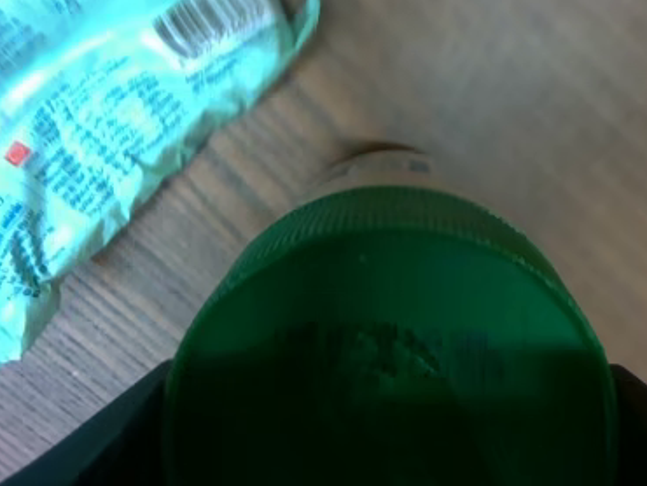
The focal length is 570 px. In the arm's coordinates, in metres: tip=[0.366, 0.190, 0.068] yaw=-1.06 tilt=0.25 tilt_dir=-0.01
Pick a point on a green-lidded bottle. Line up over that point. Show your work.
Green-lidded bottle: at (389, 374)
Going straight down, the gripper lands at: (408, 394)
Gap right in the image ~ -0.005 m
Gap up in the image ~ 0.016 m
Image right, in the arm's axes = (cos(yaw), sin(yaw)) = (cos(-1.06), sin(-1.06)) = (0.489, -0.872)
Image up, in the arm's axes = (-sin(yaw), cos(yaw)) = (0.872, 0.489)
Move = gap right * image right + gap up * image up = -0.005 * (0.489, -0.872) + 0.016 * (0.872, 0.489) = (0.012, 0.012) m
Target = tip + move = (0.366, 0.190) + (0.012, 0.012) = (0.378, 0.202) m
Distance to move = sqrt(0.012**2 + 0.012**2) = 0.017 m
Lined up before the move (within 0.02 m)? 0.017 < 0.02, so yes
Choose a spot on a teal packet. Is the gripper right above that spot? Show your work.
Teal packet: at (48, 90)
Going straight down, the gripper lands at: (408, 394)
Gap right in the image ~ -0.077 m
Gap up in the image ~ 0.047 m
Image right, in the arm's axes = (cos(yaw), sin(yaw)) = (cos(-1.06), sin(-1.06)) = (0.489, -0.872)
Image up, in the arm's axes = (-sin(yaw), cos(yaw)) = (0.872, 0.489)
Move = gap right * image right + gap up * image up = -0.077 * (0.489, -0.872) + 0.047 * (0.872, 0.489) = (0.003, 0.090) m
Target = tip + move = (0.366, 0.190) + (0.003, 0.090) = (0.369, 0.280) m
Distance to move = sqrt(0.003**2 + 0.090**2) = 0.090 m
Lined up (within 0.02 m)? 0.090 >= 0.02, so no
